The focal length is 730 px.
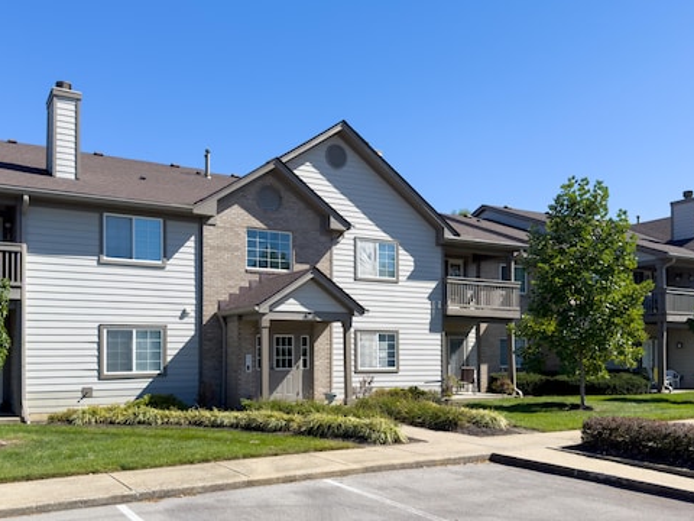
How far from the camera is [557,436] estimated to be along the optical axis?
16.1 metres

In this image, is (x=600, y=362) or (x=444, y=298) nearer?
(x=600, y=362)

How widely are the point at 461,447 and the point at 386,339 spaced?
10596 millimetres

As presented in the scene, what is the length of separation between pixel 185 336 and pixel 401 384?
26.3ft

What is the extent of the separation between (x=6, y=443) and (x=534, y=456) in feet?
32.7

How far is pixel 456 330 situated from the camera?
92.8 ft

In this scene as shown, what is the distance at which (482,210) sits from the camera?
124 ft

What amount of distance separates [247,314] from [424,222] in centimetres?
891

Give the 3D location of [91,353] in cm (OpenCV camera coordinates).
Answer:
(-677, 248, 1905)

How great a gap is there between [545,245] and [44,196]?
47.7 ft

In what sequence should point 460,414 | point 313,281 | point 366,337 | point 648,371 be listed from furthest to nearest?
point 648,371
point 366,337
point 313,281
point 460,414

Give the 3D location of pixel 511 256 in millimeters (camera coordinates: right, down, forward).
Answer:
(6304, -139, 28229)

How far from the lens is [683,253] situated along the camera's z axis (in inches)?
1292

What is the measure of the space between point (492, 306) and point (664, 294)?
31.1 ft

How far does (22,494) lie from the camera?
9784mm

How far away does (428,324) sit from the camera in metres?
25.9

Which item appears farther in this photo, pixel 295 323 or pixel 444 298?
pixel 444 298

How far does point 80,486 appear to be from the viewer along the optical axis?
33.6 feet

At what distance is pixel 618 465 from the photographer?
504 inches

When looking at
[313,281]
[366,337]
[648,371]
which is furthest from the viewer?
[648,371]

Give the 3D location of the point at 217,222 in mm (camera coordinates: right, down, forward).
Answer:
(-3810, -1128, 21261)

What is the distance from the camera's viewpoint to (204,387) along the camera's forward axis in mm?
20579

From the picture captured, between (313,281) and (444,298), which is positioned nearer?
(313,281)
